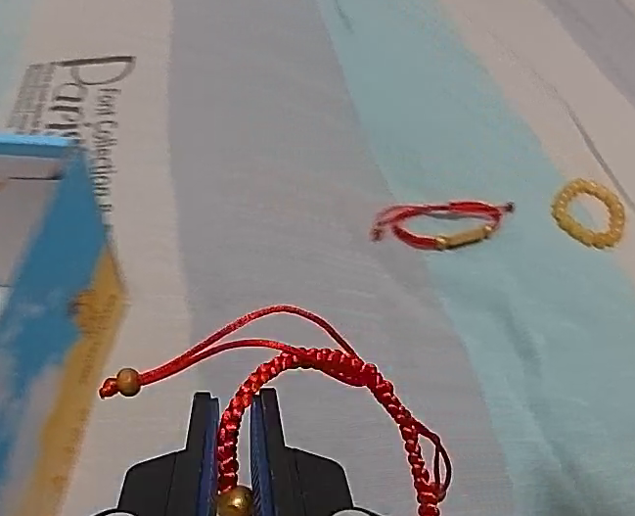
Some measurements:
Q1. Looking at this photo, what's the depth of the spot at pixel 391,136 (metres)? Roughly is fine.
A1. The spot at pixel 391,136 sits about 0.45 m away.

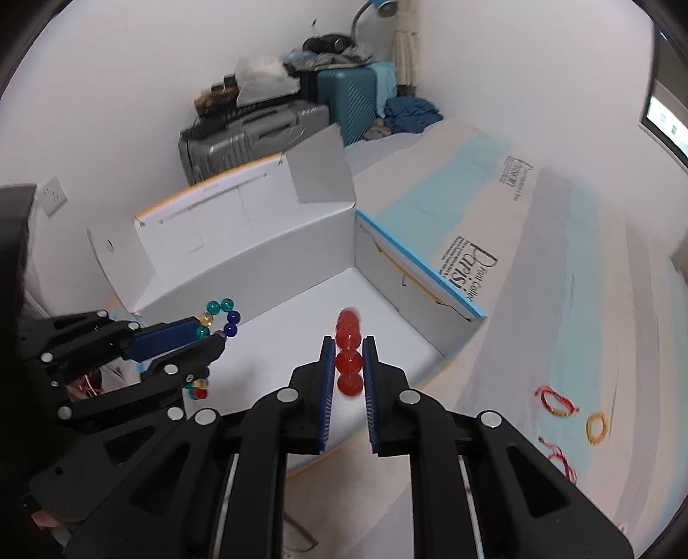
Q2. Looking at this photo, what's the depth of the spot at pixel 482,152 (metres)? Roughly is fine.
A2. The spot at pixel 482,152 sits about 0.79 m away.

